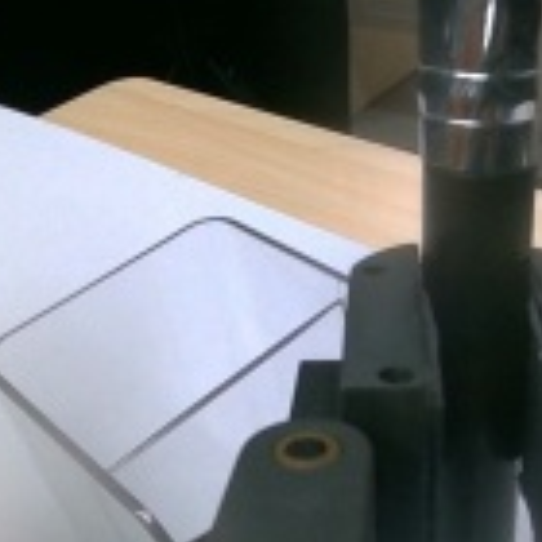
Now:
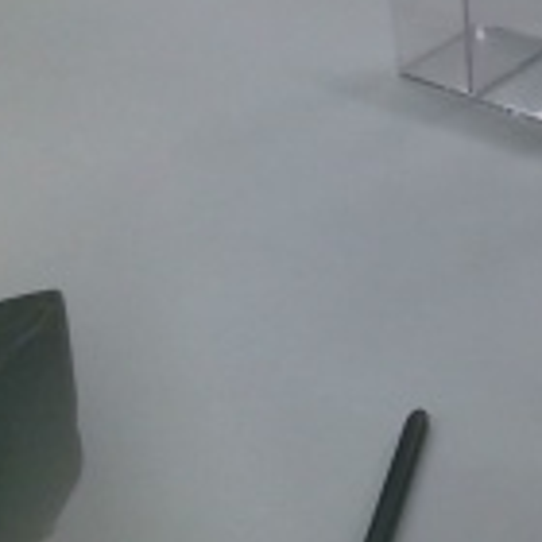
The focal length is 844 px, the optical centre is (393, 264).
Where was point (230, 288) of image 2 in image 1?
out of view
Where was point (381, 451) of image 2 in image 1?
out of view
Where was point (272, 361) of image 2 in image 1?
out of view
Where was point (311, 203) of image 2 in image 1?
out of view
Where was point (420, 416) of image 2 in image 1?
out of view
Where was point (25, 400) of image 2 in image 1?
on the gripper
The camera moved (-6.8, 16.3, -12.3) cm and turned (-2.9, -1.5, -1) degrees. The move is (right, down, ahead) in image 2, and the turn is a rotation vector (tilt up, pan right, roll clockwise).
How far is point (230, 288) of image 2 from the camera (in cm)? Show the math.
In image 1: out of view, so can't triangulate
Estimated depth ≈ 25.5 cm
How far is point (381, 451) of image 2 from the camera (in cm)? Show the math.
In image 1: out of view, so can't triangulate
Estimated depth ≈ 20.1 cm
